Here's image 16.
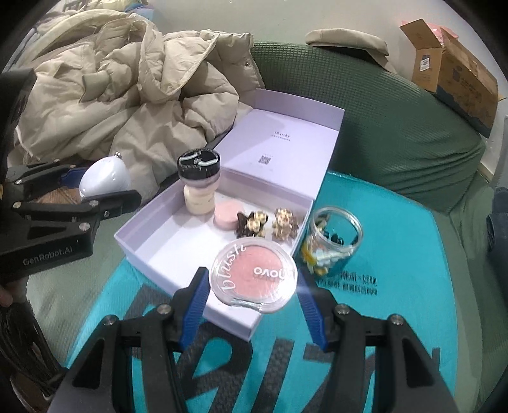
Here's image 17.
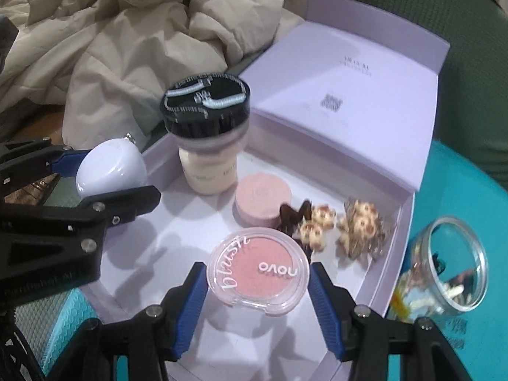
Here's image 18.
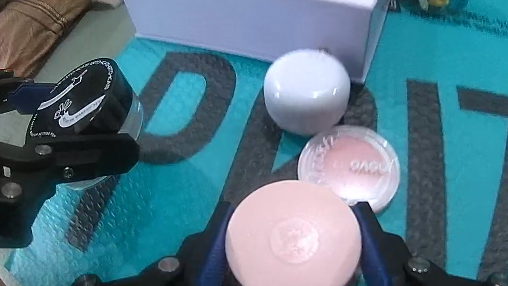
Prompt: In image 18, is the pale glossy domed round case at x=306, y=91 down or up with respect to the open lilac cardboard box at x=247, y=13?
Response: Down

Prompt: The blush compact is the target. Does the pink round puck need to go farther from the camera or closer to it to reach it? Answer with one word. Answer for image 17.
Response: Closer

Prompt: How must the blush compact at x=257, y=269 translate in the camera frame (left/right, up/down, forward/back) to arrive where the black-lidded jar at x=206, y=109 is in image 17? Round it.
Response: Left 3 cm, then up 10 cm, then forward 2 cm

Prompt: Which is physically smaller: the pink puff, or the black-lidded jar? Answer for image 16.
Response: The pink puff

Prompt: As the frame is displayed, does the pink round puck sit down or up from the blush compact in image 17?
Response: Up

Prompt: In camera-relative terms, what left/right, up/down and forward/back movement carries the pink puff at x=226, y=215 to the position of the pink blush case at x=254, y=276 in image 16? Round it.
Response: Right 4 cm, then down 4 cm, then back 20 cm

